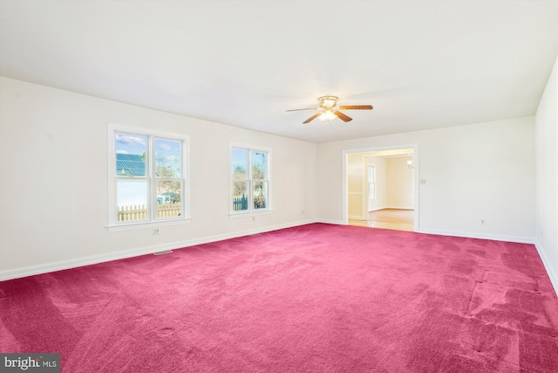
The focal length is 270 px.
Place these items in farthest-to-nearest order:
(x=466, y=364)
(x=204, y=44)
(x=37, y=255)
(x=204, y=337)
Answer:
(x=37, y=255), (x=204, y=44), (x=204, y=337), (x=466, y=364)

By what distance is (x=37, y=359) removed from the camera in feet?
6.22

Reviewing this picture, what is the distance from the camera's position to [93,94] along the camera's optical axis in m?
4.10

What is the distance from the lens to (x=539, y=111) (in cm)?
466

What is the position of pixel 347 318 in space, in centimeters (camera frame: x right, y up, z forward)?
(63, -121, 247)

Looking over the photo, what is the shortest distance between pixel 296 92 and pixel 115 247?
12.5ft

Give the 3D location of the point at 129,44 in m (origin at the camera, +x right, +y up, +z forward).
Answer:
(-1.47, 1.40, 2.64)

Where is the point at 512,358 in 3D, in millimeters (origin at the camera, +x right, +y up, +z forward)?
(1638, -1206, 1888)

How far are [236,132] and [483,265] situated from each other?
5.29 metres

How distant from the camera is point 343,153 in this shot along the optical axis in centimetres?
817

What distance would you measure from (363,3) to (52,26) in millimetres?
2624

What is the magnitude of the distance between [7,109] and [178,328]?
369cm

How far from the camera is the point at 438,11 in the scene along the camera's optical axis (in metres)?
2.13

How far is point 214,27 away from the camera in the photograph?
2.37m

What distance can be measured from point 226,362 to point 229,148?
16.0ft

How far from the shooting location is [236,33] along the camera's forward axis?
2.46m

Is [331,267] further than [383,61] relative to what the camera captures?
Yes

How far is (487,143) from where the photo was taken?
589cm

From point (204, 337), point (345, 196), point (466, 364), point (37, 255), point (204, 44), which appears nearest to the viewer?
point (466, 364)

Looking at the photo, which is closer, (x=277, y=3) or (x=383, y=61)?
(x=277, y=3)

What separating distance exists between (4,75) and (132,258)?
118 inches

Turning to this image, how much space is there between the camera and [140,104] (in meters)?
4.59

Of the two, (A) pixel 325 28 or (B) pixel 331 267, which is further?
(B) pixel 331 267
